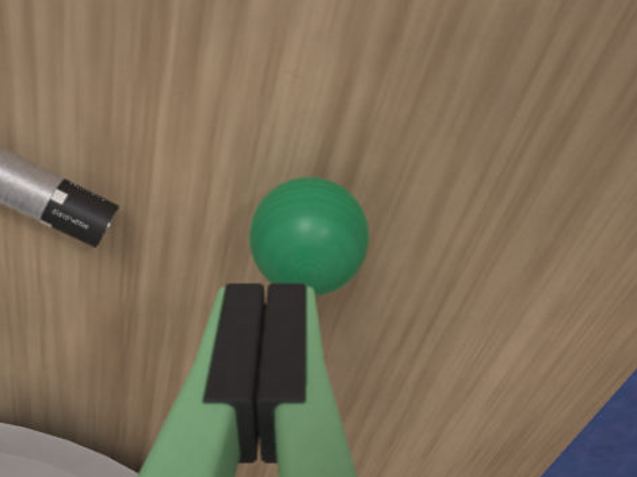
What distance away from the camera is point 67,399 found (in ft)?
0.894

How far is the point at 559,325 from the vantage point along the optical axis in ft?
0.800

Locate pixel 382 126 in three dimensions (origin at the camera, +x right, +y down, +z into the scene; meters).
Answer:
(0.023, -0.040, 0.188)

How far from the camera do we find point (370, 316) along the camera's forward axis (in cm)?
24.0

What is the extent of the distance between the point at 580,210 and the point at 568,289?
41mm

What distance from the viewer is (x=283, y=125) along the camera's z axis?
0.187 metres

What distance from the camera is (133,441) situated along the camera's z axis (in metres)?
0.293

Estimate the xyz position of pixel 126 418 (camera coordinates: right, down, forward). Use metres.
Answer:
(-0.102, 0.096, 0.281)

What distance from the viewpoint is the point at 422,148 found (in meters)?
0.193

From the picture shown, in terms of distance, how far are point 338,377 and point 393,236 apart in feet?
0.288

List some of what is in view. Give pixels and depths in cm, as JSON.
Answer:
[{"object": "ball", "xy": [309, 235], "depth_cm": 16.7}, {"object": "battery", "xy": [35, 191], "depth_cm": 18.4}]

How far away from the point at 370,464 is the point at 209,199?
19.2 cm

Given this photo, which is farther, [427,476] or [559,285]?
[427,476]

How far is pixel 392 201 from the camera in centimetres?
20.5

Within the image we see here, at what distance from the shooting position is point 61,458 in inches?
11.16

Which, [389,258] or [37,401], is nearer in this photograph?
[389,258]

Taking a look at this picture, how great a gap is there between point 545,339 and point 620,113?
0.364 ft
